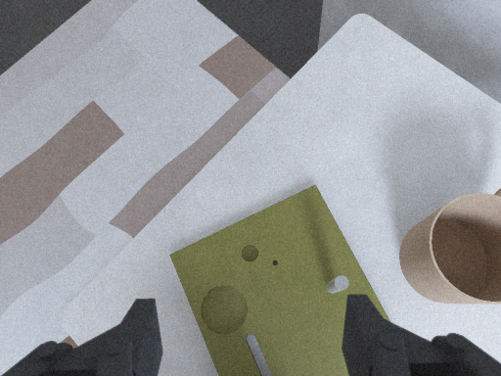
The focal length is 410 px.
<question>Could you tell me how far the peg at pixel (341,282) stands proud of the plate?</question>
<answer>6.7 cm</answer>
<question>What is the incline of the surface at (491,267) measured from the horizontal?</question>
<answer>88°</answer>
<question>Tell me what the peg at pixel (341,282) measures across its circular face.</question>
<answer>1.0 cm</answer>
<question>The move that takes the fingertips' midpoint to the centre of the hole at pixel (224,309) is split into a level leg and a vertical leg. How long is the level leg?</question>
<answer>4.4 cm</answer>
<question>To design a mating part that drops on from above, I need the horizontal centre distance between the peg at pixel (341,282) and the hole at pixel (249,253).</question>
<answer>7.4 cm</answer>
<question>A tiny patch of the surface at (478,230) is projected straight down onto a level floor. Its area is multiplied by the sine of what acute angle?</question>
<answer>1°</answer>
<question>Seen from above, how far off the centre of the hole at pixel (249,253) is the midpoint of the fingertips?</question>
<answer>5.3 cm</answer>
